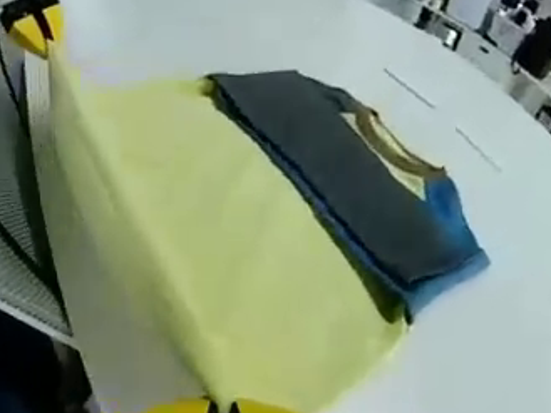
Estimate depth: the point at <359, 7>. about 0.984 m
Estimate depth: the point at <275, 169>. about 0.297 m
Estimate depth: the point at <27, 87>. about 0.323 m
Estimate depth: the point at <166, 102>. about 0.328 m
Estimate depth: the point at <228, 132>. about 0.317 m
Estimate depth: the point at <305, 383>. about 0.184 m
